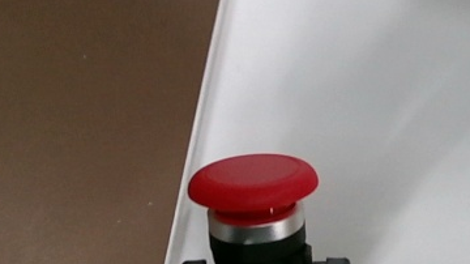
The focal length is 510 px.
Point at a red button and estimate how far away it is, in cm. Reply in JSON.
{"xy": [252, 190], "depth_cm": 13.9}
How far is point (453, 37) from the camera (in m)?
0.240
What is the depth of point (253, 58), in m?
0.225
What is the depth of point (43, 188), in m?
0.352
